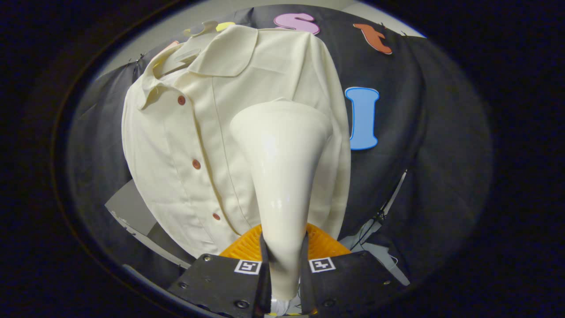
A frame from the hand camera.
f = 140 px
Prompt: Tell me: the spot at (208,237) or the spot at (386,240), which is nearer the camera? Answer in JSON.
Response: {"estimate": "spot at (208,237)"}

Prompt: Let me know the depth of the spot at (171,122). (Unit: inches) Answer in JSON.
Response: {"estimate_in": 5.8}

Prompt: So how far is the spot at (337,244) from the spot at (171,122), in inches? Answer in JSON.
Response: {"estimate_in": 9.8}

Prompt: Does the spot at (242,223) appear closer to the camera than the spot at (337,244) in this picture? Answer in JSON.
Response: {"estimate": false}

